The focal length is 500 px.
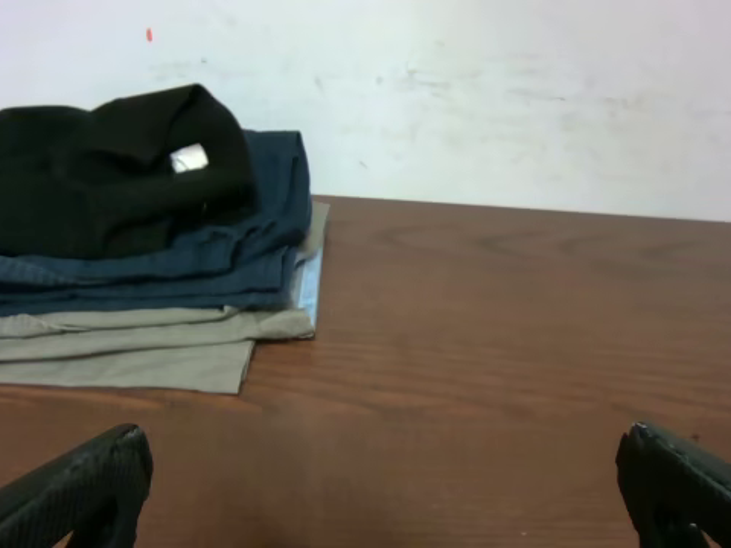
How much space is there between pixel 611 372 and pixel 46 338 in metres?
0.41

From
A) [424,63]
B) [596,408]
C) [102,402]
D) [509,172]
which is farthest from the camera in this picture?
[509,172]

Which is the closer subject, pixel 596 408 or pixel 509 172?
pixel 596 408

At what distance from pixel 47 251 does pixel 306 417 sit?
0.22m

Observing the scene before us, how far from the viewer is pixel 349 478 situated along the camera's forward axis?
0.909ft

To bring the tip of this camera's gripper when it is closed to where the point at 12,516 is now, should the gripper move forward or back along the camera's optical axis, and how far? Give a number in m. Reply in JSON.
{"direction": "back", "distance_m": 0.032}

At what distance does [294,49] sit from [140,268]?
302mm

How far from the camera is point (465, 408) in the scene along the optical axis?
0.33 m

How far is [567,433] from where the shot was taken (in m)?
0.31

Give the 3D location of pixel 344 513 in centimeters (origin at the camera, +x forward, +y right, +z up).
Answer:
(25.8, -1.1, -12.5)

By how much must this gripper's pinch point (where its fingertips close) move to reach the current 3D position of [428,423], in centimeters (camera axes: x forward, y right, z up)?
(21.9, 3.7, -6.2)

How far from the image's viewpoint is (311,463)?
283 millimetres

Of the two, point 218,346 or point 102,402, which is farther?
point 218,346

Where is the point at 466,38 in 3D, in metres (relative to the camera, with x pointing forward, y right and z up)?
(0.519, 0.108, 0.250)

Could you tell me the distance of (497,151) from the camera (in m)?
0.58

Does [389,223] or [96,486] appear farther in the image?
[389,223]

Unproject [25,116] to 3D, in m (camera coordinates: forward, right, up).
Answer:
(0.425, -0.285, 0.132)

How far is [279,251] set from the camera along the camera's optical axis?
38.1cm

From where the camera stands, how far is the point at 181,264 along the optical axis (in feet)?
1.17

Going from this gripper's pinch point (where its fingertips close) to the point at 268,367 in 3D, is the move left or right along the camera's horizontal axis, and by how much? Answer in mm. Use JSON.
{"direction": "left", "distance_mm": 70}

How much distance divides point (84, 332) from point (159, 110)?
0.20 meters

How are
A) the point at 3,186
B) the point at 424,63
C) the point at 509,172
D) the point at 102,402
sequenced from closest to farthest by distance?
the point at 102,402 < the point at 3,186 < the point at 424,63 < the point at 509,172

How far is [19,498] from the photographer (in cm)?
6.6

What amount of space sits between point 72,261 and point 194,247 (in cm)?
8.3

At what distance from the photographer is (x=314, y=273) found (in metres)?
0.43

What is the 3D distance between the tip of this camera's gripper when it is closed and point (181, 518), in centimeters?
20.3

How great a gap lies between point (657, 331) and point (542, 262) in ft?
0.42
